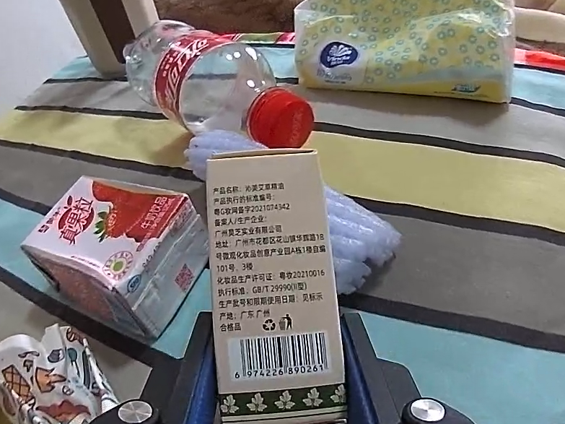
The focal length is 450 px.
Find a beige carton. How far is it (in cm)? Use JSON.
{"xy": [273, 281], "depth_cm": 10.4}
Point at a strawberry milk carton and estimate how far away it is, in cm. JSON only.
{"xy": [125, 251], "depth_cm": 16.7}
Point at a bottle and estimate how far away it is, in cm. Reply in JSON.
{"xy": [205, 79], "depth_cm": 22.5}
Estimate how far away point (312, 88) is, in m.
0.28
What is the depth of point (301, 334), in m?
0.10
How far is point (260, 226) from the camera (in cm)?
10.8
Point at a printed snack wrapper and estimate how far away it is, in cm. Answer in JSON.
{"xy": [49, 382], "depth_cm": 12.2}
